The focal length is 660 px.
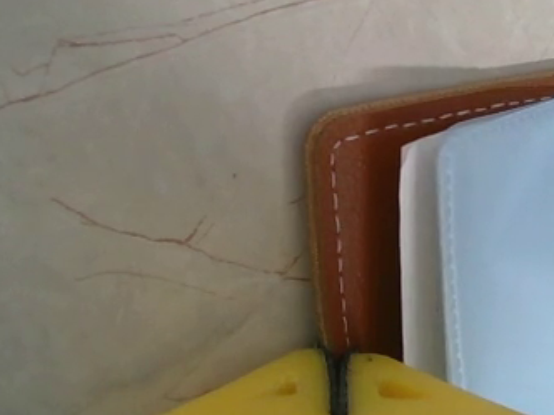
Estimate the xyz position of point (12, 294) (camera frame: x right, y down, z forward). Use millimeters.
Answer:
(-29, 9, 76)

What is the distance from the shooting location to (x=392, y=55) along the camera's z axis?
8.3 centimetres

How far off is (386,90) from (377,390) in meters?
0.038

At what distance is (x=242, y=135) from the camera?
0.079 m

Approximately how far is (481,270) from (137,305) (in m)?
0.045

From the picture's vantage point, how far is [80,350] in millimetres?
82

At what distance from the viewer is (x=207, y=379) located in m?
0.090

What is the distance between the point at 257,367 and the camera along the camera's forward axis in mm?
93

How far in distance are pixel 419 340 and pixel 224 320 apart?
0.086 feet

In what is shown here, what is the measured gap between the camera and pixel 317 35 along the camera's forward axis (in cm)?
7.8

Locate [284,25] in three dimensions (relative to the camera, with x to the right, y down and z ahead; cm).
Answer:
(0.1, -2.2, 7.6)

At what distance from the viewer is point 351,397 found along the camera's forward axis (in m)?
0.077

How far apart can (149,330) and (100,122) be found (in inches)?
1.07

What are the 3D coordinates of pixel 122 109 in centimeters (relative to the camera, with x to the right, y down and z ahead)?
(-1.7, -1.1, 7.3)

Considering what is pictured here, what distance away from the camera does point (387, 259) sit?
8.9 centimetres

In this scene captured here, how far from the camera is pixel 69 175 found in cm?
7.3
